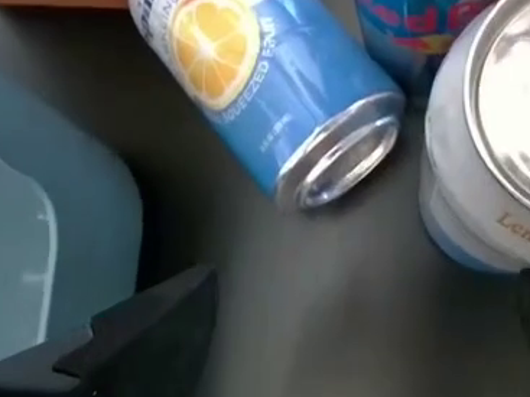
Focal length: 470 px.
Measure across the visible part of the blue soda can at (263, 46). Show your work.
Real size: about 5.9 cm
Edge pixels: (197, 104), (319, 0)
Size in the image = sqrt((319 - 197)^2 + (104 - 0)^2) = 160 px
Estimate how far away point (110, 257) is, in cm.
19.2
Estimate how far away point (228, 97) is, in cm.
16.3
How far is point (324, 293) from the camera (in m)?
0.21
